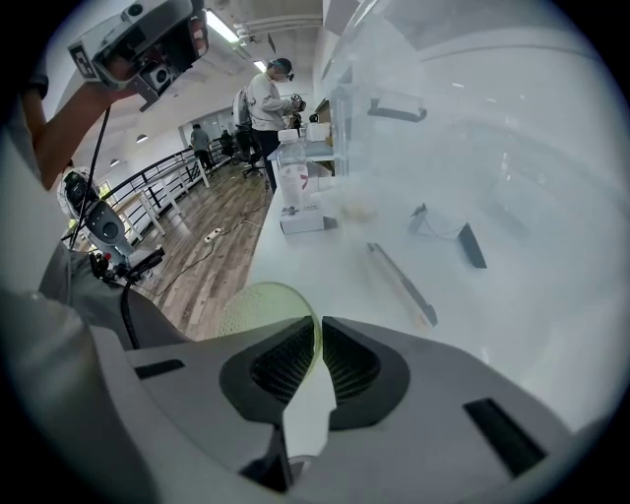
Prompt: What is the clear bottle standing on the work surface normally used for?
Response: It is normally used for holding liquid.

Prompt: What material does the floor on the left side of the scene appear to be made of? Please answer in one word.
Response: Wood

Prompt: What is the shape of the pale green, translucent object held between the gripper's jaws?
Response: It has a rounded, roughly circular shape.

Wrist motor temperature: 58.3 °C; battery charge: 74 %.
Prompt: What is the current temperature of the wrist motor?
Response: The wrist motor temperature is 58.3 °C.

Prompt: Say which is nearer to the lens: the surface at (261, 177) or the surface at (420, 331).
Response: the surface at (420, 331)

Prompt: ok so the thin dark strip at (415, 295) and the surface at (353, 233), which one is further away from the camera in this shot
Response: the surface at (353, 233)

